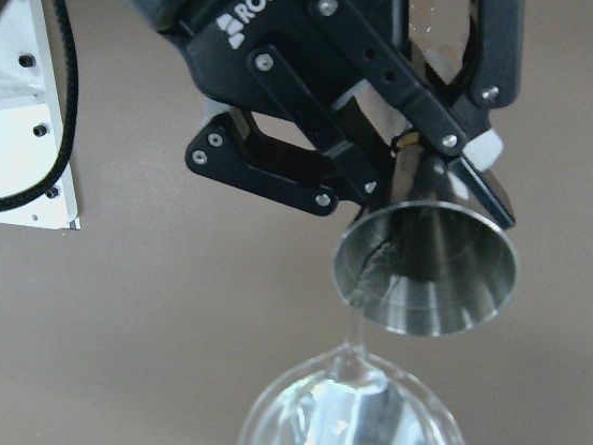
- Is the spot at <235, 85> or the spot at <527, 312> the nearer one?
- The spot at <235, 85> is nearer.
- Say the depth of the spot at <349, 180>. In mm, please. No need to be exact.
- Looks like 177 mm.
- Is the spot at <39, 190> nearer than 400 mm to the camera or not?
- yes
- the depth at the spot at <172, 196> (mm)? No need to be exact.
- 454 mm or so.
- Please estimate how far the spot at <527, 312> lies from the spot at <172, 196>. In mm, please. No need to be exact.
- Roughly 323 mm.
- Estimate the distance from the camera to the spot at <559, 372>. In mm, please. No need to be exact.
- About 425 mm from the camera.
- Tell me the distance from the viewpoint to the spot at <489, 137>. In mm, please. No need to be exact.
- Roughly 163 mm from the viewpoint.
